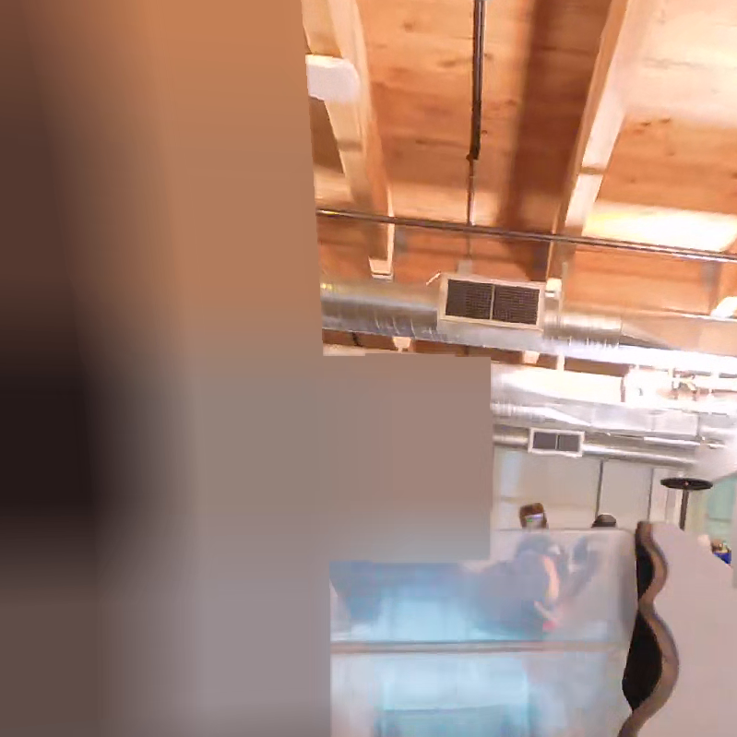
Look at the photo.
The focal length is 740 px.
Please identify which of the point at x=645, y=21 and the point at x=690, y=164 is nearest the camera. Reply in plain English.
When the point at x=645, y=21 and the point at x=690, y=164 are compared by distance to the camera, the closer is the point at x=645, y=21.
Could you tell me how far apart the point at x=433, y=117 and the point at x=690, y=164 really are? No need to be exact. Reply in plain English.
The distance of the point at x=433, y=117 from the point at x=690, y=164 is about 1.5 m.
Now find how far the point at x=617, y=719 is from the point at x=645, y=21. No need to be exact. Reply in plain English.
The straight-line distance between the point at x=645, y=21 and the point at x=617, y=719 is 3.4 m.
